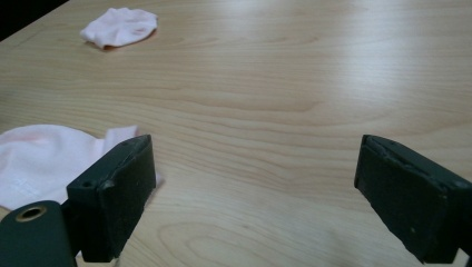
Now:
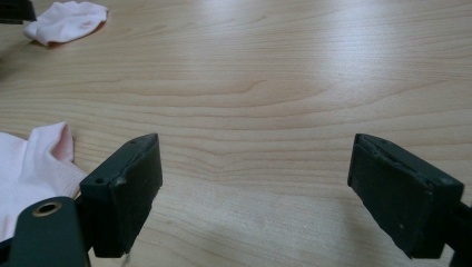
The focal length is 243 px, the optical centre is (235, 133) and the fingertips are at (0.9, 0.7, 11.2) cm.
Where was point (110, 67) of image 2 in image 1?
[168, 75]
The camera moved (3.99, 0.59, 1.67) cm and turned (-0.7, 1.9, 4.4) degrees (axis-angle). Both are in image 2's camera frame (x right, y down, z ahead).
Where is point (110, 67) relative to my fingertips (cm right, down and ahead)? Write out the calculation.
Same point in image 1: (168, 75)
Lens distortion: small
With the camera's turn undone = (168, 75) rotated by (0.7, -1.9, -4.4) degrees = (155, 77)
Parallax in x = 155 − 110 = 45 px
Pixels from centre = 155 − 235 = -80 px
Depth = (focal length × move right − pixels from centre × move ahead) ÷ parallax = (243 × 3.99 − (-80) × 1.67) ÷ 45 = (969.57 − (-133.6)) ÷ 45 = 1103.17 ÷ 45 = 24.5 cm
Right of the camera = (x − centre x) × depth ÷ focal length = (110 − 235) × 24.5 ÷ 243 = -12.6 cm
Down from the camera = (y − centre y) × depth ÷ focal length = (67 − 133) × 24.5 ÷ 243 = -6.7 cm
Offset = (right, down, depth) − fingertips = (-12.6, -6.7, 24.5) − (0.9, 0.7, 11.2) = (-13.5, -7.4, 13.3) cm
Between the fingers? no
